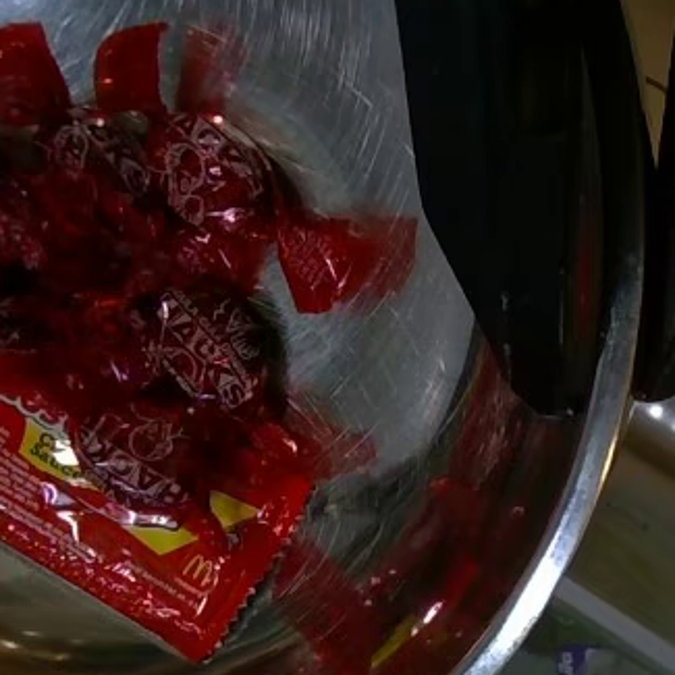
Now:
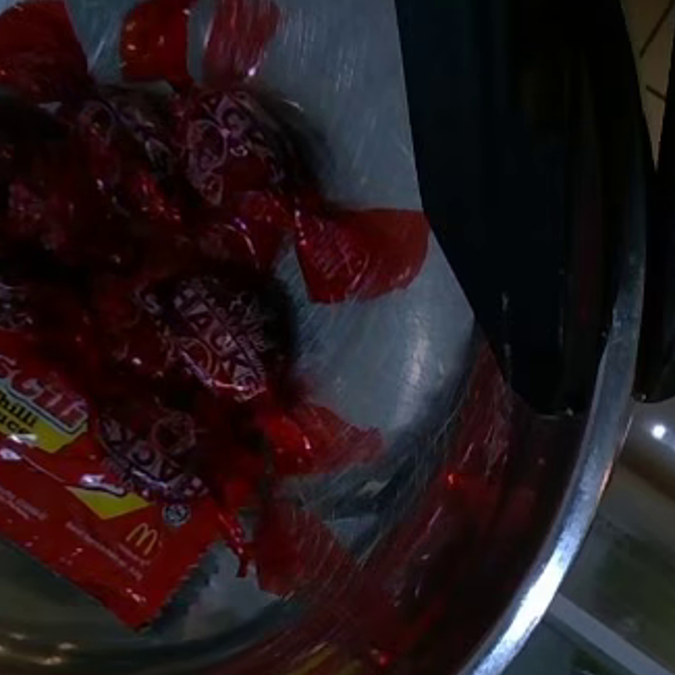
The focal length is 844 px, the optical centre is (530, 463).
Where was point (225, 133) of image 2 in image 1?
moved
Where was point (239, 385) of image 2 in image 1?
moved
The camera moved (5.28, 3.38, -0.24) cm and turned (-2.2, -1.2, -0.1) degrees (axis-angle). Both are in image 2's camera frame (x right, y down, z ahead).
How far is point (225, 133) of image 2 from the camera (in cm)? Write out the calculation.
Same point in image 1: it moved, so can't triangulate
Depth by eye: about 13.5 cm
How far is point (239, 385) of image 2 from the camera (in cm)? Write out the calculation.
Same point in image 1: it moved, so can't triangulate
Depth by eye: about 14.3 cm
